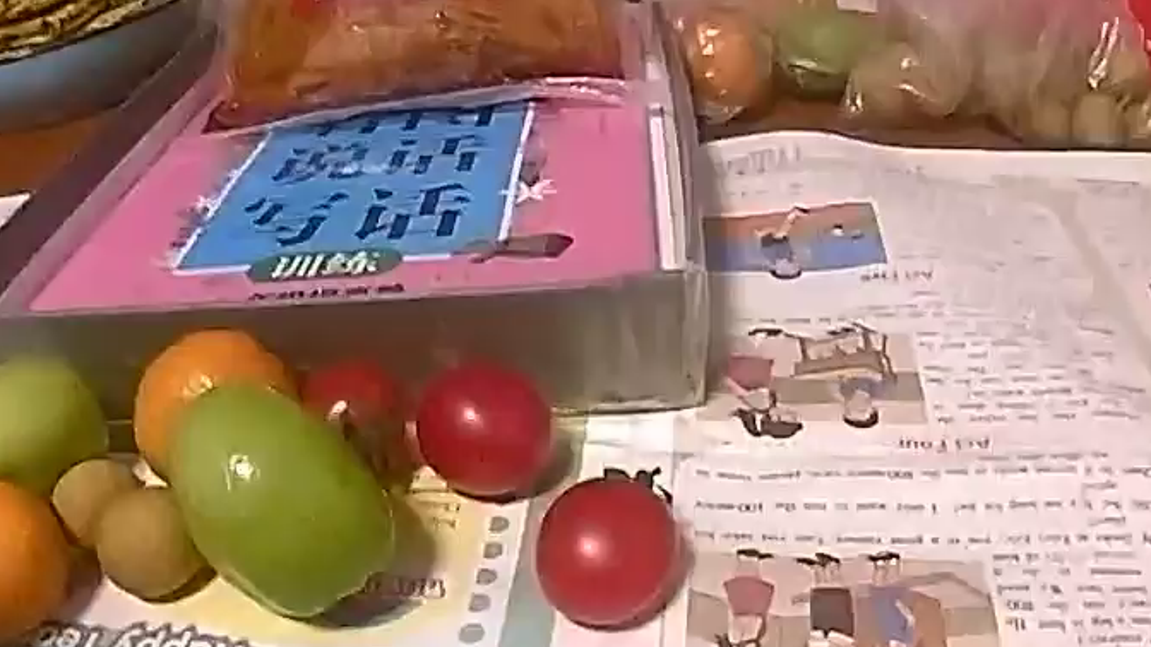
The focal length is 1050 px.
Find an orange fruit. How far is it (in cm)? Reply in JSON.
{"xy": [202, 358], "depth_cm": 24.5}
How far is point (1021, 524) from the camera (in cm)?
22.1
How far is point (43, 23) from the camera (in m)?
0.523
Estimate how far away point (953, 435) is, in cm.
24.7
